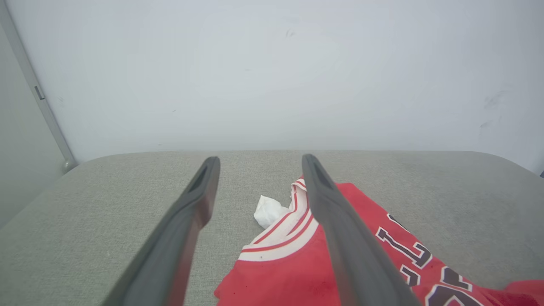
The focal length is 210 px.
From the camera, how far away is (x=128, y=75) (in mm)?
535

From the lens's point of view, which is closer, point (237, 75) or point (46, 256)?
point (46, 256)

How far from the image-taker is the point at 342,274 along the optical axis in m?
0.061

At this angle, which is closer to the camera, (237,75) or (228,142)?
(237,75)

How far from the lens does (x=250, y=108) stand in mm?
604

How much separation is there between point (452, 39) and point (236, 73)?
0.608 m

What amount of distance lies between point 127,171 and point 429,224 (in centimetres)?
53.1

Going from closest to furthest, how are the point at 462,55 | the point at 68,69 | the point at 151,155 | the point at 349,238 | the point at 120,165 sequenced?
the point at 349,238
the point at 120,165
the point at 151,155
the point at 68,69
the point at 462,55

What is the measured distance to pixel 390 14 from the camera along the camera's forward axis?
1.696 ft

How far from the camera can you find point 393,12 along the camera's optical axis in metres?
0.515

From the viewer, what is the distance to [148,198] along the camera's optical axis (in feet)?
1.095

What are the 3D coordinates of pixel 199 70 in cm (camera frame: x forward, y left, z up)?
(54.5, 18.5, 20.1)

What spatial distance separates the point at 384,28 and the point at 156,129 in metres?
0.688

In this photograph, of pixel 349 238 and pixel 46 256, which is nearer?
pixel 349 238

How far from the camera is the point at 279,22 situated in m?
0.507

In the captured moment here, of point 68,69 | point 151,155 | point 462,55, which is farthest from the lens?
point 462,55

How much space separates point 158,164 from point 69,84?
379mm

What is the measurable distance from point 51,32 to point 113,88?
0.587 feet

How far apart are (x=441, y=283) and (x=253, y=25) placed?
571 millimetres

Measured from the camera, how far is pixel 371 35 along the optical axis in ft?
1.759

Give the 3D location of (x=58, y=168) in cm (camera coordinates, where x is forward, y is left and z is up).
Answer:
(58.7, 61.9, -6.2)

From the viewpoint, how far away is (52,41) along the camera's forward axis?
47.8cm

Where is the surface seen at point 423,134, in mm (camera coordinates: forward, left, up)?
(703, -524, 42)
